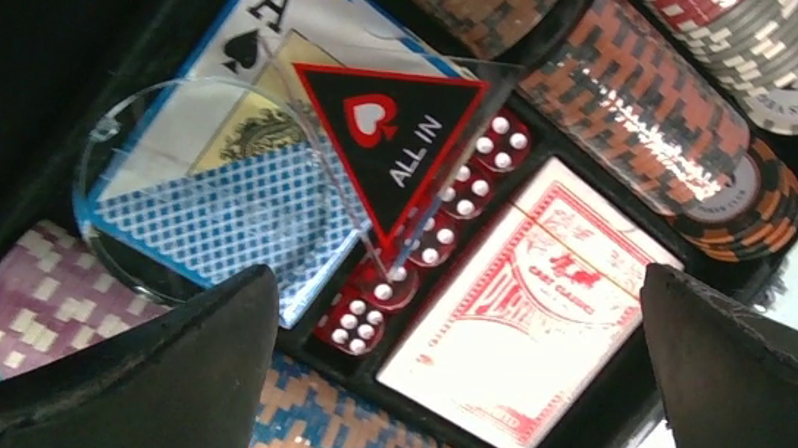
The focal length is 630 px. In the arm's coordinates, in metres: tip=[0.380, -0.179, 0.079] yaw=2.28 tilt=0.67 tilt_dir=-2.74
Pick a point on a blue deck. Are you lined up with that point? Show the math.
Blue deck: at (206, 219)
Spot straight below the gripper: (426, 231)
Offset right in the image ≈ -0.061 m
Offset up in the image ≈ 0.009 m
Image right, in the arm's axes = (cos(yaw), sin(yaw)) = (cos(2.28), sin(2.28)) = (-0.651, 0.759)
Image up, in the arm's axes = (-sin(yaw), cos(yaw)) = (-0.759, -0.651)
Move = offset right × image right + offset up × image up = -0.061 × (-0.651, 0.759) + 0.009 × (-0.759, -0.651) = (0.033, -0.052) m
Target = tip + move = (0.380, -0.179) + (0.033, -0.052) = (0.413, -0.231) m
Distance to move = √(0.033² + (-0.052)²) = 0.062 m
Lined up (within 0.02 m)? 0.062 ≥ 0.02, so no
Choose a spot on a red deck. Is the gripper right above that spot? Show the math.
Red deck: at (529, 307)
Spot straight below the gripper: (426, 231)
Offset right in the image ≈ 0.034 m
Offset up in the image ≈ -0.031 m
Image right, in the arm's axes = (cos(yaw), sin(yaw)) = (cos(2.28), sin(2.28)) = (-0.651, 0.759)
Image up, in the arm's axes = (-sin(yaw), cos(yaw)) = (-0.759, -0.651)
Move = offset right × image right + offset up × image up = 0.034 × (-0.651, 0.759) + (-0.031) × (-0.759, -0.651) = (0.001, 0.046) m
Target = tip + move = (0.380, -0.179) + (0.001, 0.046) = (0.381, -0.133) m
Distance to move = √(0.001² + 0.046²) = 0.046 m
Lined up (within 0.02 m)? 0.046 ≥ 0.02, so no
